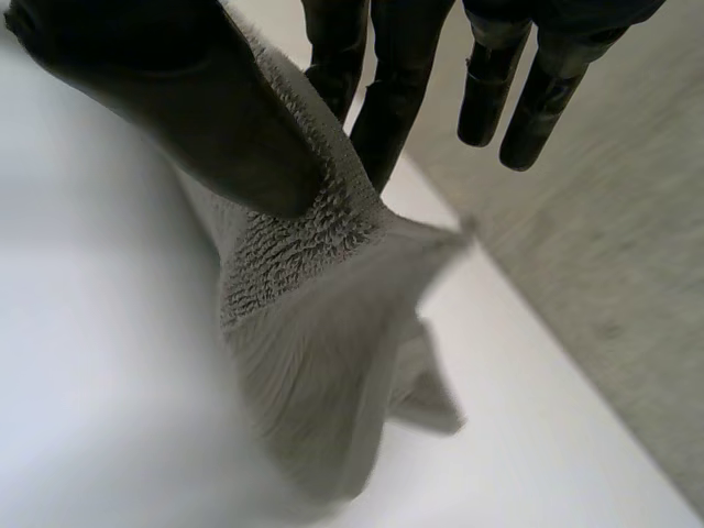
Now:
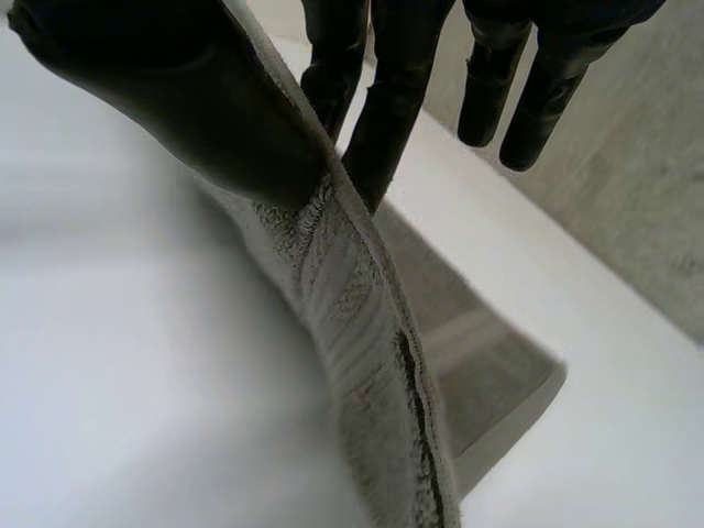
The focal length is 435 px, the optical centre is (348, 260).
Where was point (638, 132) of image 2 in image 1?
[582, 194]
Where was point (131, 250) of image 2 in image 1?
[27, 238]
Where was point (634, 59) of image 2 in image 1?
[587, 126]
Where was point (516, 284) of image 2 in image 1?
[444, 325]
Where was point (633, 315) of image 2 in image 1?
[553, 369]
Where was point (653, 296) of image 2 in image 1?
[576, 353]
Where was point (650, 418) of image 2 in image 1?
[549, 476]
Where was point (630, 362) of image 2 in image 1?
[541, 417]
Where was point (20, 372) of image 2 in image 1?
out of view
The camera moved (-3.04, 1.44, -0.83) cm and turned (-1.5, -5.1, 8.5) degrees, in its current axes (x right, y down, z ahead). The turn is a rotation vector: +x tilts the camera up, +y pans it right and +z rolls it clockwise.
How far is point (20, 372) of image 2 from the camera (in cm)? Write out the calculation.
Same point in image 1: out of view, so can't triangulate
Depth ≈ 22.7 cm
